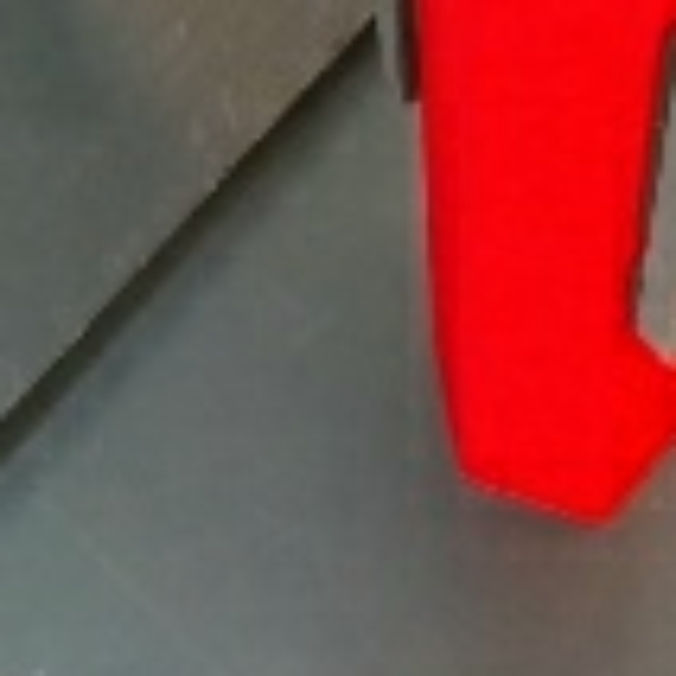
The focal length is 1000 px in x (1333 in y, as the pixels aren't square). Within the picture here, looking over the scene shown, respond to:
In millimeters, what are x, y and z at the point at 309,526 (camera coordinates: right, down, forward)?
(-4, 25, 177)

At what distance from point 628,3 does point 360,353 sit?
3.54 inches

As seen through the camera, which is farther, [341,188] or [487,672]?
[341,188]

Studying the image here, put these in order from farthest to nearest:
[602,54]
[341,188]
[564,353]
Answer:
[341,188] → [564,353] → [602,54]

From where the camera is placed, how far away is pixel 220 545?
178mm

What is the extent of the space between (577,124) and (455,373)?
4.9 centimetres

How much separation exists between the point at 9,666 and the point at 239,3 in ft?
0.340

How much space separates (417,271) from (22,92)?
76 millimetres

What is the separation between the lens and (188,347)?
19.8cm

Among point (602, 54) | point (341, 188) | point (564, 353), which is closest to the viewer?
point (602, 54)

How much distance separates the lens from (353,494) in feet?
0.588

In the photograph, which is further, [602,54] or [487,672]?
[487,672]

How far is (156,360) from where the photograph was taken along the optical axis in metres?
0.198

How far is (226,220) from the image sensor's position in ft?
0.695

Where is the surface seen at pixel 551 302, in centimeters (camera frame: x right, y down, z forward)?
(3.2, -0.4, 14.6)

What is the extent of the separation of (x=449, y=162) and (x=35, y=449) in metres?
0.092

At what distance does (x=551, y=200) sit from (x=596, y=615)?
0.058 m

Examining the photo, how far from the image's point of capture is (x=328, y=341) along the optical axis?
0.639 feet

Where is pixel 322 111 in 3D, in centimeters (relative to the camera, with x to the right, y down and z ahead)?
(-0.3, -3.7, 22.3)

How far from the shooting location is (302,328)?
19.7 centimetres

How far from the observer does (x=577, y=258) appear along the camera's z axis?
0.140m

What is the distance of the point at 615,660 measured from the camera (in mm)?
159

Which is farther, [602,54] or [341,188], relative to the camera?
[341,188]
